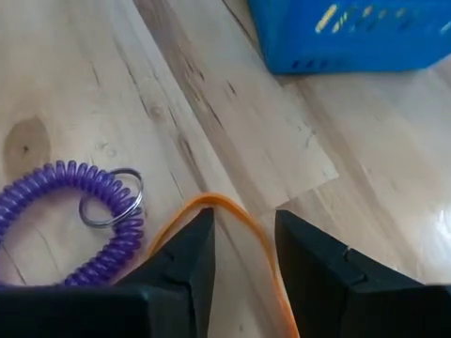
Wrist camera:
**Question:** Suppose the image is mirrored across its vertical midline. Is the purple coil then right or left of centre?
**Answer:** Right.

**Question:** Turning the image 90 degrees counterclockwise, in which half would the purple coil land, bottom or top?
**Answer:** Bottom.

